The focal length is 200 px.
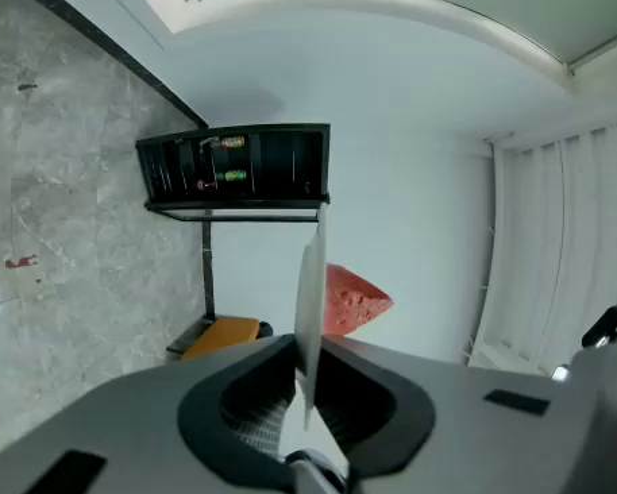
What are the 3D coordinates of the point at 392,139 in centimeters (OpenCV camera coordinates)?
(68.8, -87.0, 147.2)

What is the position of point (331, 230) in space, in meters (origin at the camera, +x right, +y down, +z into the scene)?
(0.182, -0.133, 1.597)

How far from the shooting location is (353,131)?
4.845ft

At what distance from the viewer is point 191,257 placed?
4.978 ft

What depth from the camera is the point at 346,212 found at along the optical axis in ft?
5.16

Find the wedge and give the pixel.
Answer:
(353, 298)

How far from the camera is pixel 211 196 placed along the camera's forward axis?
1.01 m

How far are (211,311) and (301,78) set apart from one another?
195.4 centimetres

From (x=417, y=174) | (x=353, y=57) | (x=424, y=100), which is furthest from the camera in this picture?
(x=417, y=174)

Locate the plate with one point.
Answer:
[309,276]

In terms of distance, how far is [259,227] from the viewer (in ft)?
5.32

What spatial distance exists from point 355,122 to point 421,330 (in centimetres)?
187.5

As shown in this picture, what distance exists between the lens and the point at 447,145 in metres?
1.45

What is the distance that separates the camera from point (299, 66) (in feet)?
2.66

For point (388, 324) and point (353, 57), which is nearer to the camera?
point (353, 57)

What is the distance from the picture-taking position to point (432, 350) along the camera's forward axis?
1.69 m

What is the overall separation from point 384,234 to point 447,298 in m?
0.87

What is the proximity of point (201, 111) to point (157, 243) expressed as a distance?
994mm
